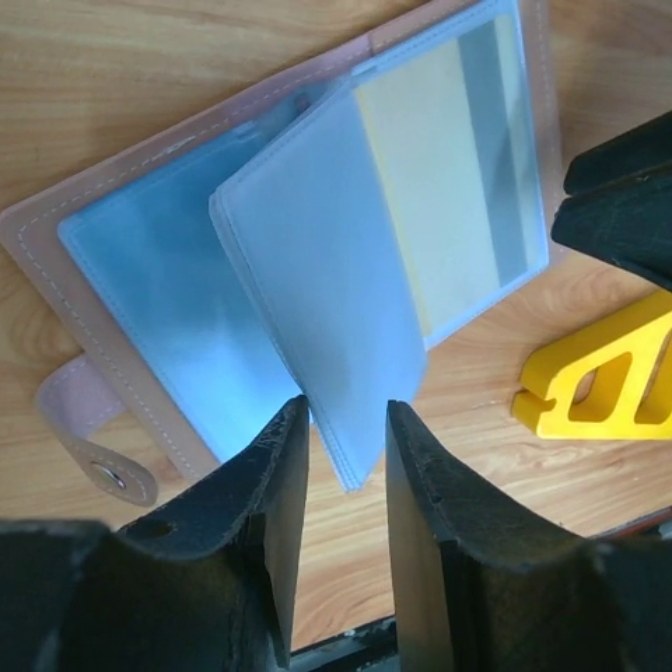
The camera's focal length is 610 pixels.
**how far ahead along the gripper direction is the card holder at [318, 224]
(in cm) Tell me briefly.**
Roughly 3.2 centimetres ahead of the tips.

